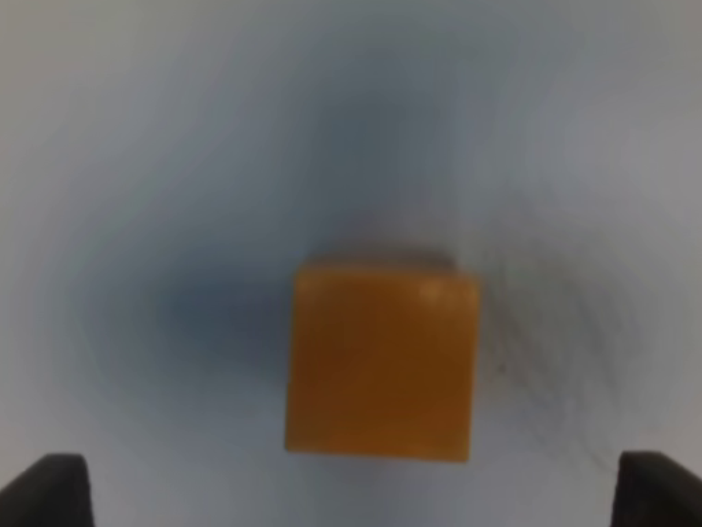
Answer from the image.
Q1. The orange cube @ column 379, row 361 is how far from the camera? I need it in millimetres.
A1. Around 193 mm.

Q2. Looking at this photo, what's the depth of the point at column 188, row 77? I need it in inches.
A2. Around 9.0 in.

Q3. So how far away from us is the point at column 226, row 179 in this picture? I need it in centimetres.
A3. Close to 23.0 cm.

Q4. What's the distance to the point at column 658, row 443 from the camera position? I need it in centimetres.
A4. 23.0 cm or so.

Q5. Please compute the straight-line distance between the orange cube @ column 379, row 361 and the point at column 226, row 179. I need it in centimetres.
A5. approx 7.2 cm

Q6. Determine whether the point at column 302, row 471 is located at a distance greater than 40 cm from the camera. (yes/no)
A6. no

